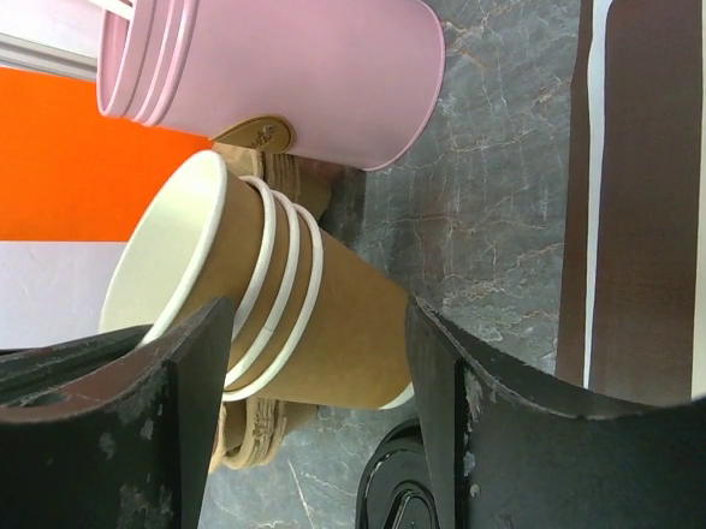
> What side-to-side motion aligns the claw with the pink tumbler near (x=291, y=36)?
left 1.2 cm
> find the forward offset of the pink tumbler near (x=291, y=36) from the fingertips along the tool axis
about 12.1 cm
